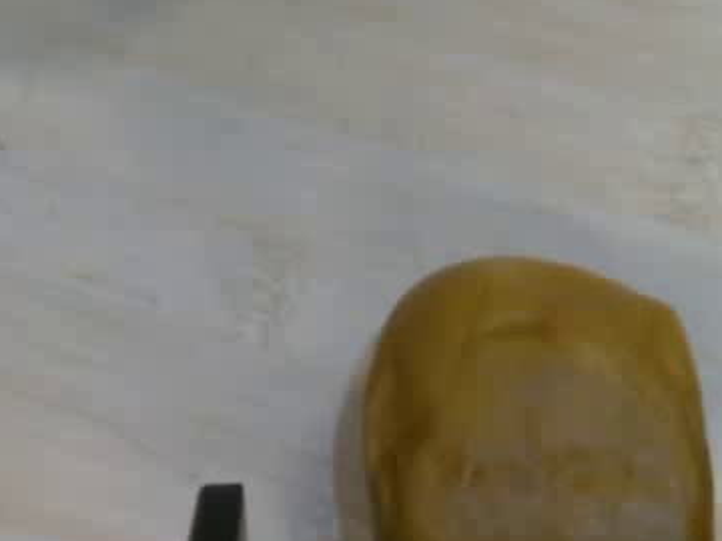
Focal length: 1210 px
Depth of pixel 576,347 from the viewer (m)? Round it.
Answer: 0.19 m
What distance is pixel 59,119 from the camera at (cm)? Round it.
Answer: 25 cm
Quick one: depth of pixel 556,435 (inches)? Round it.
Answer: 7 in
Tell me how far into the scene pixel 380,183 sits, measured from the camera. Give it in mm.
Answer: 244 mm
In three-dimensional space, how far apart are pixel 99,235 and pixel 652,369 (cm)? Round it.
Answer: 12 cm
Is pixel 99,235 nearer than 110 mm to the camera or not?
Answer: no
